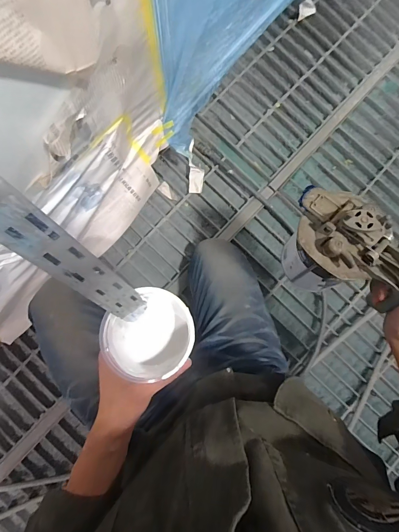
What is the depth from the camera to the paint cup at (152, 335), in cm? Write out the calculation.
Opposite edges: (146, 287), (146, 383)
Actual span parallel to the image plane ≈ 9.5 cm
Apparent span = 383 - 287 = 96 px
Focal length ≈ 320 px
Depth = focal length * actual span / apparent span = 320 * 9.5 / 96 = 31.7 cm
